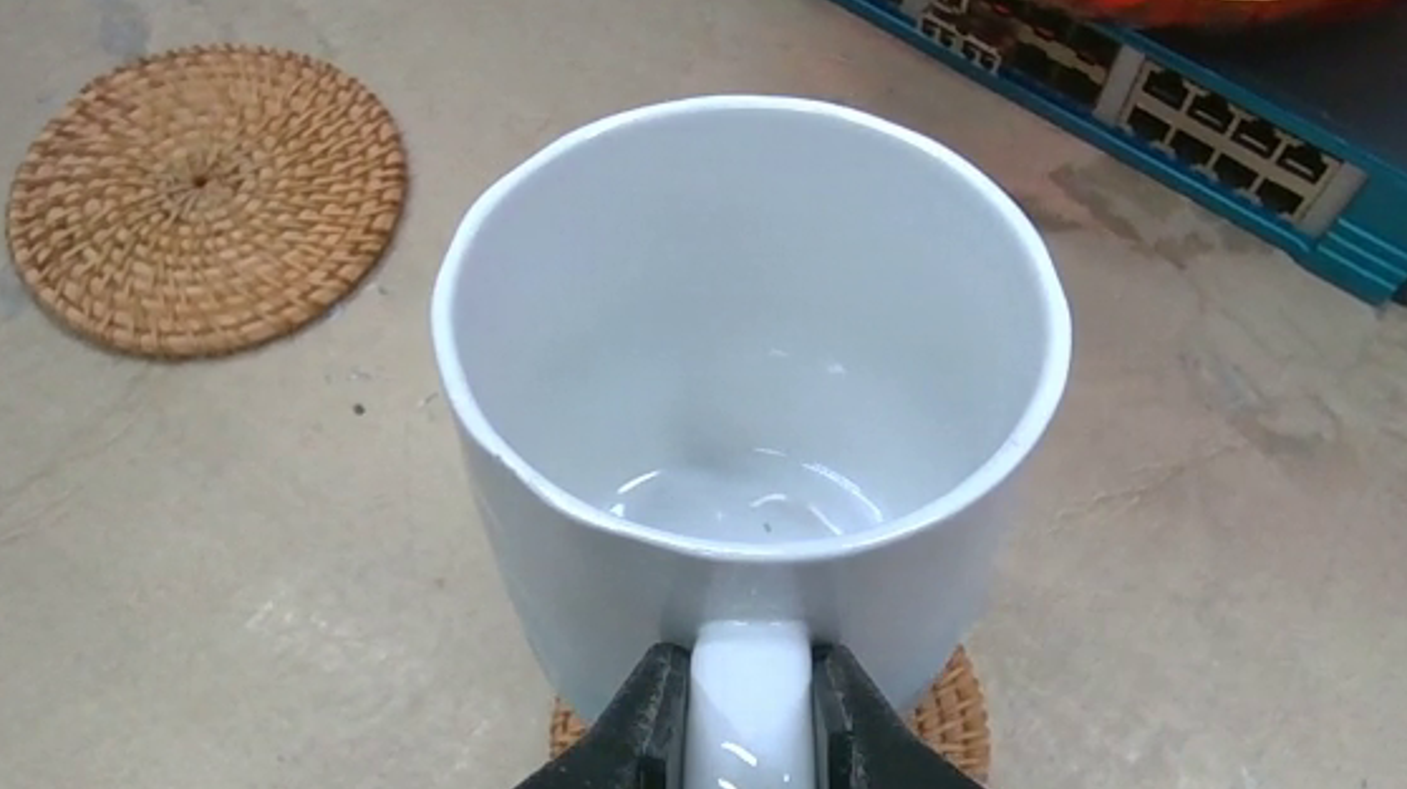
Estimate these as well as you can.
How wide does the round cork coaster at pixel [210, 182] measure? 10.7 cm, roughly.
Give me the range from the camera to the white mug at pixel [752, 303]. About 19.0 cm.
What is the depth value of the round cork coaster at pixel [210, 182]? The round cork coaster at pixel [210, 182] sits about 30.3 cm away.
